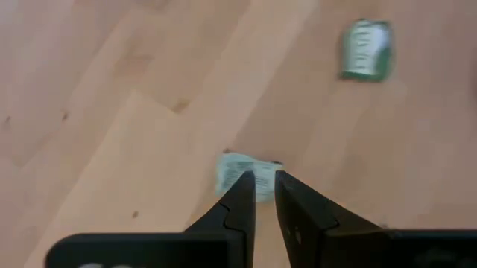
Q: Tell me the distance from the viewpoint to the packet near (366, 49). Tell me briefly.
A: Estimated at 17.5 cm.
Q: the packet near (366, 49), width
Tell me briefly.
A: Around 3.6 cm across.
